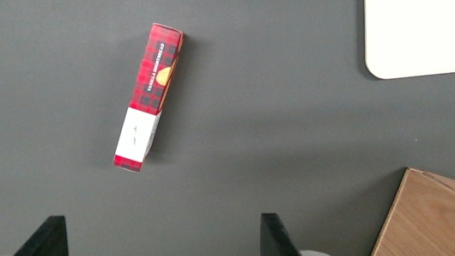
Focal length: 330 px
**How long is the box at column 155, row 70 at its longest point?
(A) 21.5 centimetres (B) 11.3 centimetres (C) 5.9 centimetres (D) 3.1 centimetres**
(A) 21.5 centimetres

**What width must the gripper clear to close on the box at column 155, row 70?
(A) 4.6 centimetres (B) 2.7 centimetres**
(A) 4.6 centimetres

